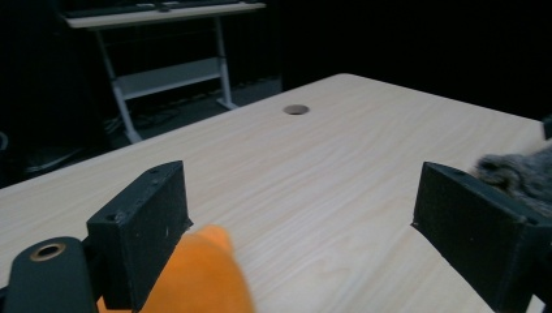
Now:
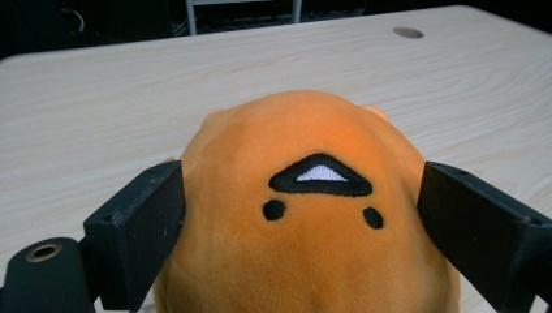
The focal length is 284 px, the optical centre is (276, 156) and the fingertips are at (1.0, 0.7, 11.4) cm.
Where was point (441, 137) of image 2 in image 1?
[318, 211]
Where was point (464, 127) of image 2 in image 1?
[337, 195]
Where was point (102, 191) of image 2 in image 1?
out of view
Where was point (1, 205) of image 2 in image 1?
out of view
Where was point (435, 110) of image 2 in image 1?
[314, 184]
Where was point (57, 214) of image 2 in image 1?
out of view
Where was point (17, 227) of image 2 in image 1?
out of view
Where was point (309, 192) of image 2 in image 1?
out of view
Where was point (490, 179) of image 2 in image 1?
[354, 245]
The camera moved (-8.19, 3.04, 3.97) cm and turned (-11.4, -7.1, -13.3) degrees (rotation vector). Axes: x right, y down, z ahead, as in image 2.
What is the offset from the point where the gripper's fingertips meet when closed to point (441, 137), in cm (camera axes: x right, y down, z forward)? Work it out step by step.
Same point in image 1: (318, 211)
Lens distortion: small
Corrected for the turn = (318, 211) rotated by (11.4, 7.1, 13.3) degrees = (346, 167)
Shift in x = 346 - 441 = -95 px
Pixels from centre = 346 - 276 = 70 px
Depth = (focal length · move right - pixels from centre · move ahead) / shift = (284 · (-8.19) - 70 · 3.97) / (-95) = (-2325.96 - 277.9) / (-95) = -2603.86 / (-95) = 27.4 cm
Right of the camera ≈ 16.1 cm
Down from the camera ≈ -1.9 cm
Offset = (right, down, depth) - fingertips = (16.1, -1.9, 27.4) - (1.0, 0.7, 11.4) = (15.1, -2.6, 16.0) cm
Between the fingers? no
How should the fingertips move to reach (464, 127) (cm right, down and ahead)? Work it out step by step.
Same point in image 1: (337, 195)
Lens distortion: small
Corrected for the turn = (337, 195) rotated by (11.4, 7.1, 13.3) degrees = (369, 156)
Shift in x = 369 - 464 = -95 px
Pixels from centre = 369 - 276 = 93 px
Depth = (focal length · move right - pixels from centre · move ahead) / shift = (284 · (-8.19) - 93 · 3.97) / (-95) = (-2325.96 - 369.21) / (-95) = -2695.17 / (-95) = 28.4 cm
Right of the camera ≈ 19.0 cm
Down from the camera ≈ -3.0 cm
Offset = (right, down, depth) - fingertips = (19.0, -3.0, 28.4) - (1.0, 0.7, 11.4) = (18.0, -3.7, 17.0) cm
Between the fingers? no
